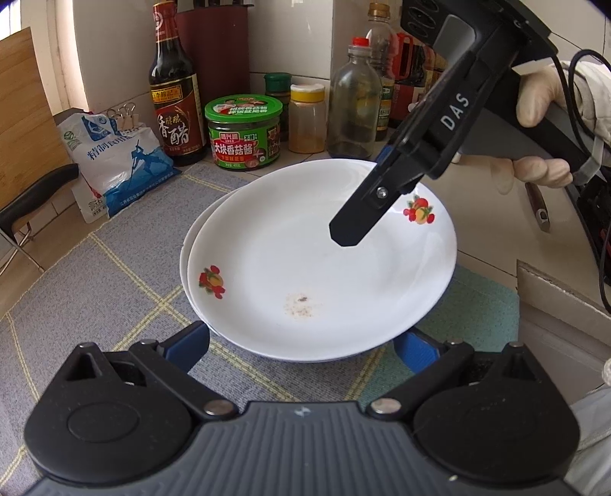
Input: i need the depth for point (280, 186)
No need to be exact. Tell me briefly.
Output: Estimated at 22 centimetres.
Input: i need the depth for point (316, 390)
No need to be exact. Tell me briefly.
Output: Estimated at 17 centimetres.
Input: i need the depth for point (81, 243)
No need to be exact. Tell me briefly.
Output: Estimated at 26 centimetres.
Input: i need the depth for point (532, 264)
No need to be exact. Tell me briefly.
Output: Estimated at 25 centimetres.
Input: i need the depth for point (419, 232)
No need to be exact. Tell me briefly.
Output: Estimated at 17 centimetres.
